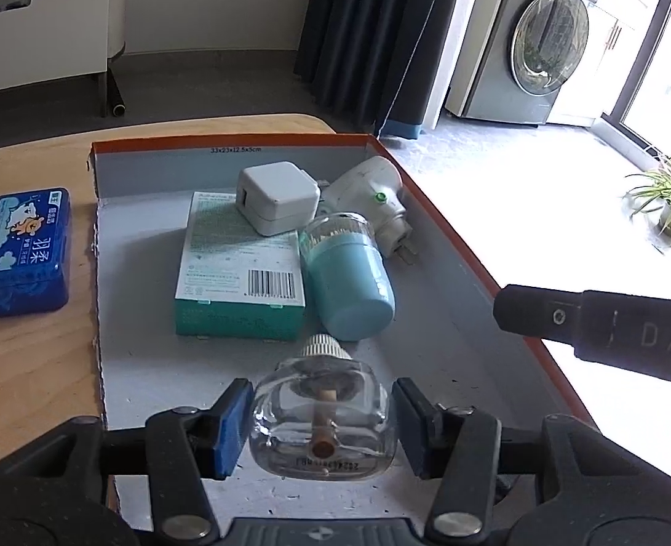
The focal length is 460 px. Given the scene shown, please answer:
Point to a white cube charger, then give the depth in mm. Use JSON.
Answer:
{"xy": [275, 197], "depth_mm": 259}

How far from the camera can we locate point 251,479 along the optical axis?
197 millimetres

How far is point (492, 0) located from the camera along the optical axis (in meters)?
1.366

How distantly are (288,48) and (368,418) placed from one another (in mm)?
1795

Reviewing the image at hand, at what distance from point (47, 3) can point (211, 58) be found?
31.80 inches

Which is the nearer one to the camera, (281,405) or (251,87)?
(281,405)

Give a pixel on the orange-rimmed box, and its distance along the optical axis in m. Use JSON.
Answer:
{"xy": [456, 240], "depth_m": 0.298}

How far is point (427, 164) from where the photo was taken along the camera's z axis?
136.4cm

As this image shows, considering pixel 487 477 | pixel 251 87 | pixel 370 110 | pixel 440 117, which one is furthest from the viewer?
pixel 440 117

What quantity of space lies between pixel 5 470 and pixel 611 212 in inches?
73.53

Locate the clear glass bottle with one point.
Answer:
(323,428)

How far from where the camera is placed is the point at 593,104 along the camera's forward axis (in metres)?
2.100

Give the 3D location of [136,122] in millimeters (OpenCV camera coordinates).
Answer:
(-567, -437, 1184)

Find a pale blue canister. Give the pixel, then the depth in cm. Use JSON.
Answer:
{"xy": [351, 277], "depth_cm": 25.3}

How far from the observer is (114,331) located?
23.8 cm

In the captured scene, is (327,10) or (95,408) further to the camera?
(327,10)

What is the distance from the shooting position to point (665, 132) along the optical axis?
6.539ft

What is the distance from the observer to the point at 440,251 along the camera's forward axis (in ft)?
1.011

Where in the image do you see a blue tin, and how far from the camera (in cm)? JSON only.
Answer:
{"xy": [22, 250], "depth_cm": 22.4}

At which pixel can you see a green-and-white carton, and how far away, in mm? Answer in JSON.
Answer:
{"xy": [240, 271], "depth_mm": 250}

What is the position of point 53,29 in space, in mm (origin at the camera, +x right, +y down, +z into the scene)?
(-665, -589, 831)

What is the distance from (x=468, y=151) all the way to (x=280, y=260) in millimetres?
1411

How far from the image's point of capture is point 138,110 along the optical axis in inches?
48.55
